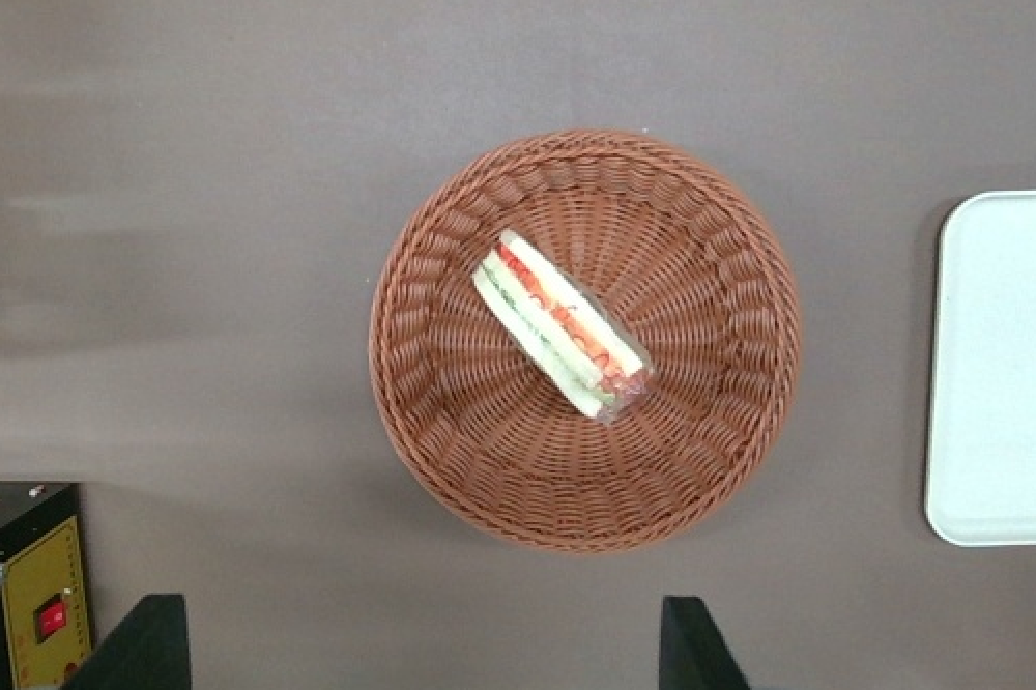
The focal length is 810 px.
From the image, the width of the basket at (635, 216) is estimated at 289 mm.
